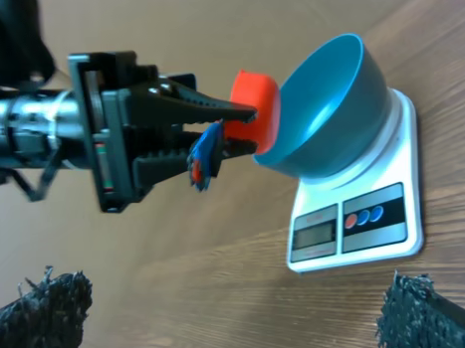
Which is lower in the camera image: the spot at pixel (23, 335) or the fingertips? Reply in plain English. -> The spot at pixel (23, 335) is lower in the camera image.
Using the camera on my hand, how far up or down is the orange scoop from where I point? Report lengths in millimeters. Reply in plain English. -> The vertical component of the orange scoop's offset from the gripper axis, in the wrist image, is 31 mm up.
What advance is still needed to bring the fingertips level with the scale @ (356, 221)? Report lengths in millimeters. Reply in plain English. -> Only counting the approach direction, the scale @ (356, 221) is forward of the fingertip plane by 187 mm.
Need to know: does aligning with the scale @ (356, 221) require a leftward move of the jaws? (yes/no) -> no
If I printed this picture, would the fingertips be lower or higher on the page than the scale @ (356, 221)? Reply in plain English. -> In the picture, the fingertips appear lower than the scale @ (356, 221).
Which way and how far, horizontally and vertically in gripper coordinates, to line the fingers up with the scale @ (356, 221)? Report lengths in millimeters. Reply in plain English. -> The sideways and vertical offset from the gripper's axis to the scale @ (356, 221) is 109 mm right and 96 mm down.
